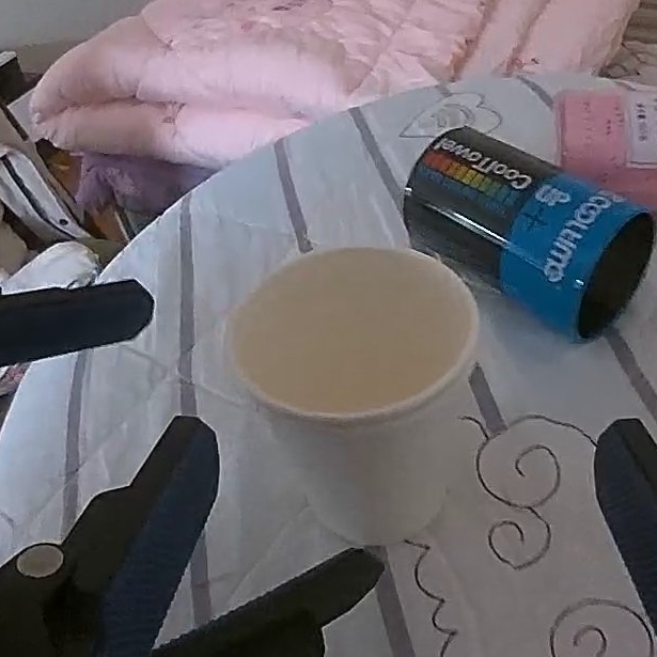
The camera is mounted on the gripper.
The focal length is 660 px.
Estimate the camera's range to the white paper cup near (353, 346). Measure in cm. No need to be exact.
Maybe 19 cm.
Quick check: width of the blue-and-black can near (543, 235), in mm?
Looks like 59 mm.
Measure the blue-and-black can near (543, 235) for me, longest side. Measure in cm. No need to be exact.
I make the blue-and-black can near (543, 235) about 12 cm.
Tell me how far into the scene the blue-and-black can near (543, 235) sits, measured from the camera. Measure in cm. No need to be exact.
27 cm.
